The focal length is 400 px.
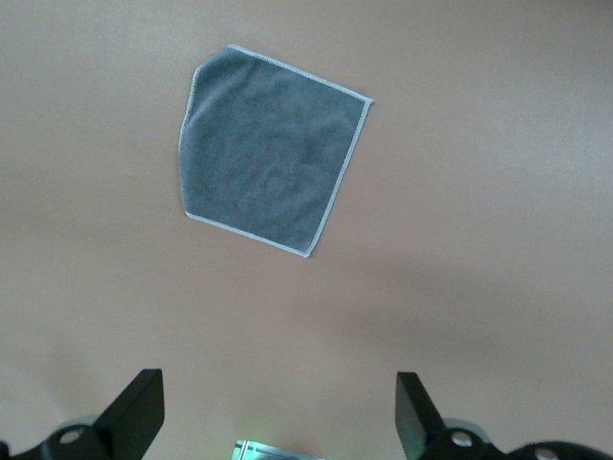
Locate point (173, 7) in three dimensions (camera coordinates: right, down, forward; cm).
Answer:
(-17.4, -29.0, 51.8)

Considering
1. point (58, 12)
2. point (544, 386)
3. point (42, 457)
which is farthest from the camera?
point (544, 386)

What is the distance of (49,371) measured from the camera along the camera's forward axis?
651 mm

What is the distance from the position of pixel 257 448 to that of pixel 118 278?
1.233 ft

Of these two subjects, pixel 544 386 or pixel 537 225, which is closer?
pixel 537 225

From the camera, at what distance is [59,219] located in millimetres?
588

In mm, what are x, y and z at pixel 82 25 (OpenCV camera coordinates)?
(-296, -271, 524)

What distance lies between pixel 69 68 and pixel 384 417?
71.5cm

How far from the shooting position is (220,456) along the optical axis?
2.258ft

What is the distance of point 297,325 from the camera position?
0.624 metres

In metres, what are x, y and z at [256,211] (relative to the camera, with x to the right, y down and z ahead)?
(-0.073, -0.027, 0.581)

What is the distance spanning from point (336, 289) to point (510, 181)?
29.8cm

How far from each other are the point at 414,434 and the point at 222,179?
0.495 metres

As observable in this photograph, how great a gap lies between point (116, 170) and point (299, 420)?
0.496m

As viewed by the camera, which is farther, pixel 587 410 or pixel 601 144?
pixel 587 410

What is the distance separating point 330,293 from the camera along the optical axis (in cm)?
61.0

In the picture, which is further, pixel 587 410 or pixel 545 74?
pixel 587 410

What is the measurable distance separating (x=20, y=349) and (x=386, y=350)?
1.952 ft

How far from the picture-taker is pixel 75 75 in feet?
1.769

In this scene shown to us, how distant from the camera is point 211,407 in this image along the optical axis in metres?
0.664

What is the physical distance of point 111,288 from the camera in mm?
614

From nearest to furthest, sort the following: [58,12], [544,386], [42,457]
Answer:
[42,457] → [58,12] → [544,386]

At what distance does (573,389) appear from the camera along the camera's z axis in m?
0.647
